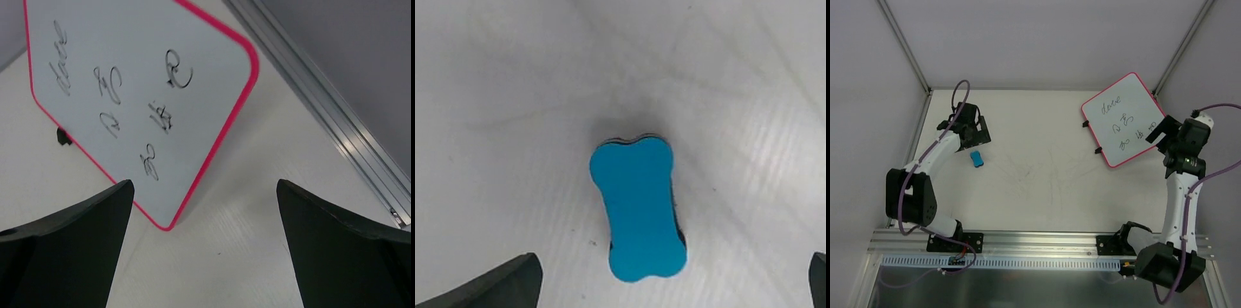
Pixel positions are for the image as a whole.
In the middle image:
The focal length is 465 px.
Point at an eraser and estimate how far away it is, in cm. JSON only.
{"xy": [638, 211], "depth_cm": 22.8}
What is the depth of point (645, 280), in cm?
25.9
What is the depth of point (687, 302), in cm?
26.4
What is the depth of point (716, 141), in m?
0.24
